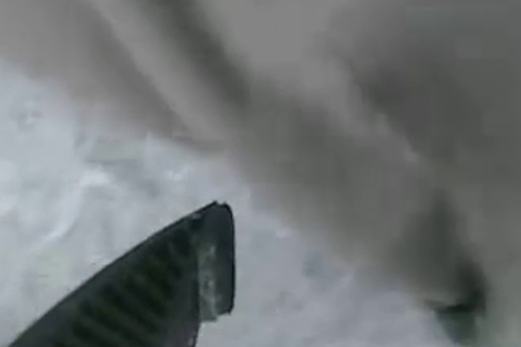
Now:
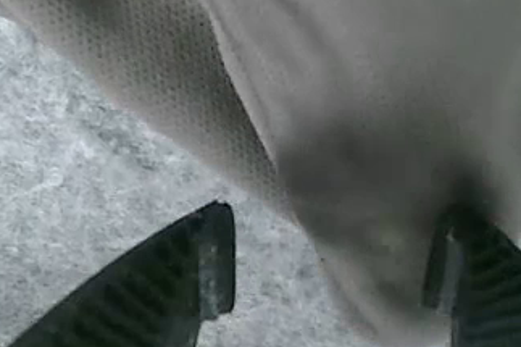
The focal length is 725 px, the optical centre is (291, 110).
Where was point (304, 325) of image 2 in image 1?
[319, 327]
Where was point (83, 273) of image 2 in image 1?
hidden
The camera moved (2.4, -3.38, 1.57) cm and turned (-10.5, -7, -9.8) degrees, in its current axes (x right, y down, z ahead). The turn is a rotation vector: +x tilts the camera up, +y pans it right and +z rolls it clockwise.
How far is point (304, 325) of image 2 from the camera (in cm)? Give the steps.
In image 1: (319, 327)
Lens distortion: small
Corrected for the turn = (319, 327) rotated by (10.5, 7, 9.8) degrees = (380, 199)
Disparity in y = 199 - 325 = -126 px
Pixels from centre = 199 - 110 = 89 px
Depth = (focal length · move down - pixels from centre · move ahead) / disparity = (725 · (-3.38) - 89 · 1.57) / (-126) = (-2450.5 - 139.73) / (-126) = -2590.23 / (-126) = 20.6 cm
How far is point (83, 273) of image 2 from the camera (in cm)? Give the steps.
In image 1: hidden, so can't triangulate
Depth ≈ 21.5 cm
